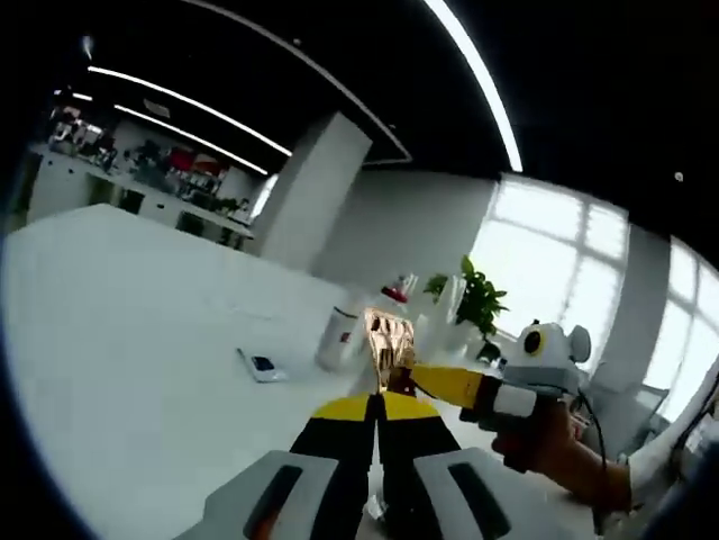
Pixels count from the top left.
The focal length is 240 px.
distance camera point (329, 118)
I need it in cm. 246
What's the z-distance of point (501, 154) from the camera (cm)? 219
For this image, is the camera closer to point (206, 228) or not, when compared with point (192, 360)? no
What's the camera's distance to point (512, 213) (cm)? 219
Given point (362, 134) and point (529, 205), return the one closer to the camera. point (529, 205)
